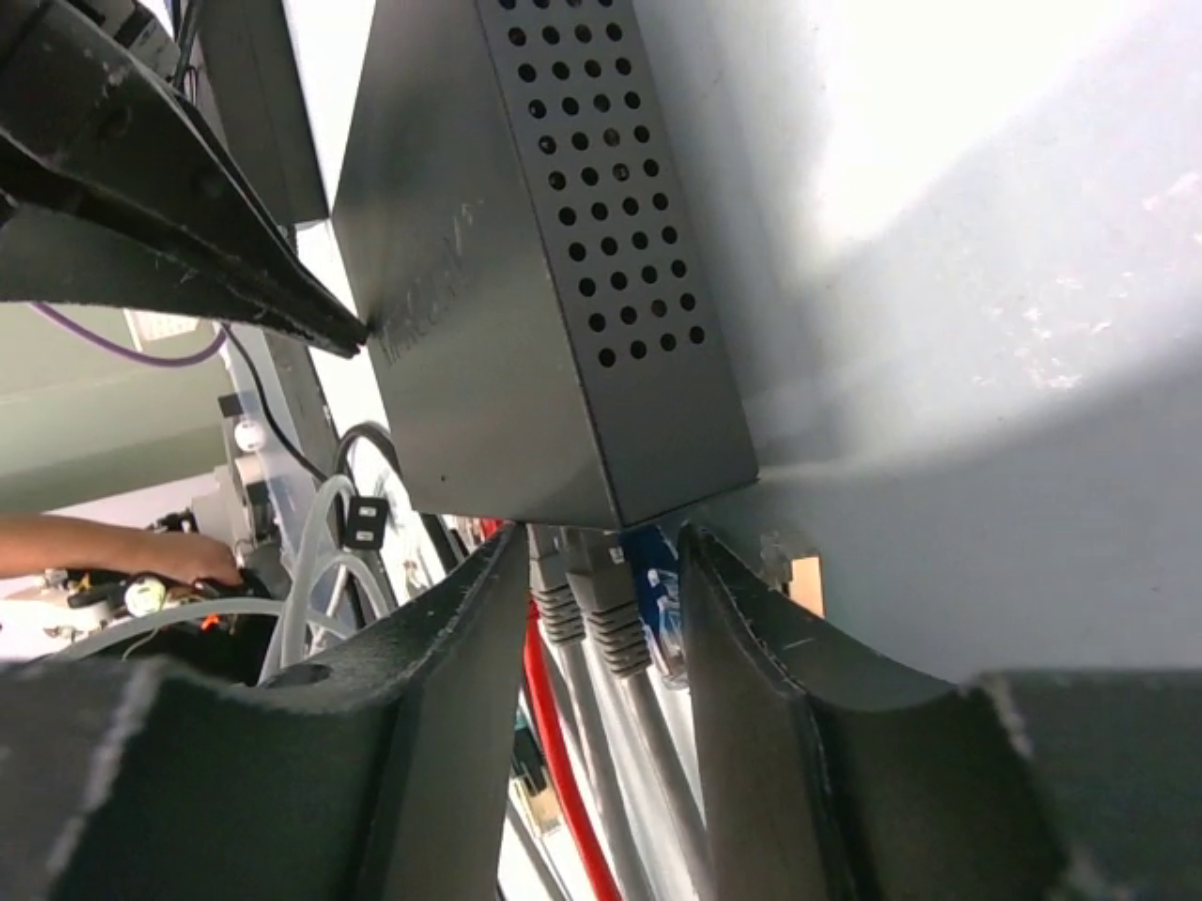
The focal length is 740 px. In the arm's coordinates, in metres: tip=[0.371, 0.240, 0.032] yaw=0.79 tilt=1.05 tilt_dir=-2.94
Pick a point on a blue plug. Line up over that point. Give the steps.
Blue plug: pixel (656, 586)
Spot straight below the gripper: (603, 539)
Offset right in the image ≈ 0.010 m
Offset up in the image ≈ -0.009 m
Image right, in the arm's axes = (cos(yaw), sin(yaw)) = (cos(0.79), sin(0.79)) = (0.704, 0.710)
Image up, in the arm's axes = (-sin(yaw), cos(yaw)) = (-0.710, 0.704)
Move = offset right * image right + offset up * image up = 0.010 * (0.704, 0.710) + (-0.009) * (-0.710, 0.704) = (0.013, 0.001) m
Goal = tip + move = (0.371, 0.240) + (0.013, 0.001) = (0.384, 0.241) m
Distance to move = sqrt(0.013^2 + 0.001^2) = 0.013 m
Lined up to begin with (within 0.02 m)? 0.013 < 0.02, so yes
